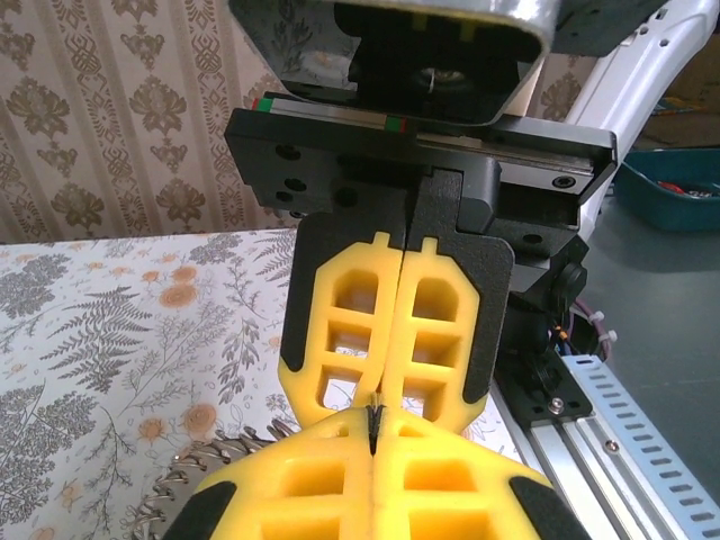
Can you tell me whether the surface at <549, 102> or the surface at <362, 17> is closer to the camera?

the surface at <362, 17>

For this image, determine the depth of the surface at <38, 178>. Report lengths in inches.

23.0 in

Is it the surface at <347, 278> or the surface at <372, 492> that's closer to the camera?

the surface at <372, 492>

Which lies at a shorter distance from the camera: the surface at <71, 51> or the surface at <467, 191>?

the surface at <467, 191>

If you measured straight from the surface at <549, 102> to the surface at <38, 178> with a ruler, what would you get (inches)?

27.1 in

